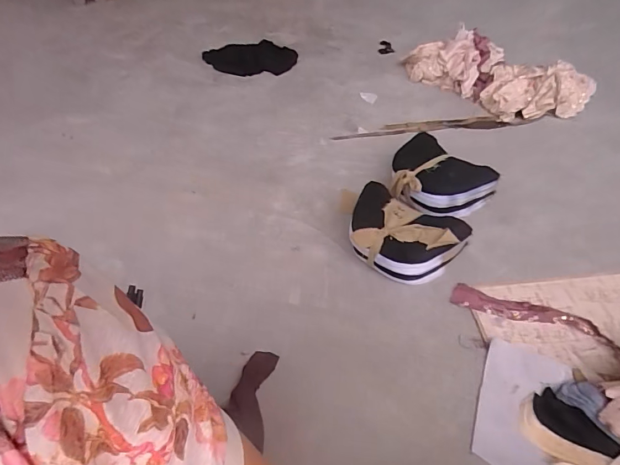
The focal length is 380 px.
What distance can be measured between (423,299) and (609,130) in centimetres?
110.4

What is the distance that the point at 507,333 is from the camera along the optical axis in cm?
90.1

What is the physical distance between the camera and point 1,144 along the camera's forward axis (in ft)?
4.57

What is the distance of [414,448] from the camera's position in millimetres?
747

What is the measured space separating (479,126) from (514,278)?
2.273 ft

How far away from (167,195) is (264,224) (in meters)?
0.36

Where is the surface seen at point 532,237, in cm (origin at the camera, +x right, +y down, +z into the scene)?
(63.4, 1.3, 108.3)

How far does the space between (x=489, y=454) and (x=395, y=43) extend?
1748mm

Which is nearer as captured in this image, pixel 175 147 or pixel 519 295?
pixel 519 295

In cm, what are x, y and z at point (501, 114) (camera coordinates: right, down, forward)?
(73.2, -45.1, 145.4)

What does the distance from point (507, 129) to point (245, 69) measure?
1.15 metres

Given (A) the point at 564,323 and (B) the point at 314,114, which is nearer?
(A) the point at 564,323

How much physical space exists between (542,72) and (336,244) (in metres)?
1.11

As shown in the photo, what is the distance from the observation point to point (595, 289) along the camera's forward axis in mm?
974

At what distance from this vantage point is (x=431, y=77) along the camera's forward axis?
162.1 centimetres

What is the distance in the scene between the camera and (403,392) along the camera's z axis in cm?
81.9

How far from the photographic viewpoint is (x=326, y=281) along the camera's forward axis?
1003 mm

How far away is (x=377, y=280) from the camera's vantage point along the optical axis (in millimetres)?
999

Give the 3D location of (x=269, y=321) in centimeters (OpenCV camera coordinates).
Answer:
(-10.0, 21.8, 93.5)

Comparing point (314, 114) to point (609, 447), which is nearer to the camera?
point (609, 447)

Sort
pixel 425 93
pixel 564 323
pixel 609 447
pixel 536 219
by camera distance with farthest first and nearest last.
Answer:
pixel 425 93, pixel 536 219, pixel 564 323, pixel 609 447

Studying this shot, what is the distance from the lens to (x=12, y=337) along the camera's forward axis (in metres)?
0.15

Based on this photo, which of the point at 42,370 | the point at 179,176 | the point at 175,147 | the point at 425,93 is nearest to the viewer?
the point at 42,370
